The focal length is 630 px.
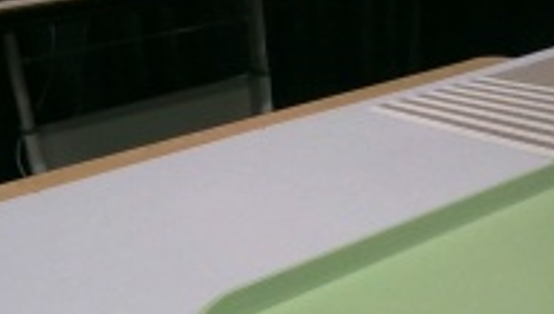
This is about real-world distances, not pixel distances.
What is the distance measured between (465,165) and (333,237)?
13.6 centimetres

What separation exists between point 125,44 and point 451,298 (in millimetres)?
1854

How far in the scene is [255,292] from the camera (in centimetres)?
28.1

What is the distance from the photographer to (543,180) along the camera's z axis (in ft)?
1.257

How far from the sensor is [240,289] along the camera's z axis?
0.279 meters

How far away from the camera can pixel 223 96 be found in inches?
74.35

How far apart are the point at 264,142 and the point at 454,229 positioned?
21.9 centimetres

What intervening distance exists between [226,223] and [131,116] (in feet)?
4.882

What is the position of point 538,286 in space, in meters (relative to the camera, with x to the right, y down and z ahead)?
(0.115, 0.058, 0.287)

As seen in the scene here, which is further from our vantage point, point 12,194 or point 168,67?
point 168,67

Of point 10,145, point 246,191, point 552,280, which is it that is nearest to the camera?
point 552,280

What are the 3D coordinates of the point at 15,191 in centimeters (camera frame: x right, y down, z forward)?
(-21.2, 2.7, 49.0)

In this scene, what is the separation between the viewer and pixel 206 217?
15.34 inches

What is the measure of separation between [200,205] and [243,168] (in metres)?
0.070

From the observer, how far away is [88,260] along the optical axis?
1.136 feet

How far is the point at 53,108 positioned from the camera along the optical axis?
1.937 m

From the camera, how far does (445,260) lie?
314 mm

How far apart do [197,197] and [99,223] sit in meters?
0.069

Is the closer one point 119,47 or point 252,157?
point 252,157

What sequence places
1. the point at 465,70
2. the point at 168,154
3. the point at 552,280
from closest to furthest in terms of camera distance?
the point at 552,280, the point at 168,154, the point at 465,70

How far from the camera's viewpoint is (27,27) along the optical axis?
1.202 meters

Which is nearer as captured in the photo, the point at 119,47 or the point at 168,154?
the point at 168,154

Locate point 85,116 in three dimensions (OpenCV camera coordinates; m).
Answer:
(-0.561, -0.118, 1.801)
